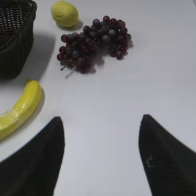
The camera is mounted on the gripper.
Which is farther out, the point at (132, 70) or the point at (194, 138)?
point at (132, 70)
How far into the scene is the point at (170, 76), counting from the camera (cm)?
41.7
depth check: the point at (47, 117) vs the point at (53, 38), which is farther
point at (53, 38)
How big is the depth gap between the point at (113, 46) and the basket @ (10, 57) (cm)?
7.3
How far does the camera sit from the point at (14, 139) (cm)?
36.4
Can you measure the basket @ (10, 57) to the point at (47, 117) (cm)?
13.2
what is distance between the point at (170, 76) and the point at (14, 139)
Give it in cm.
32.7
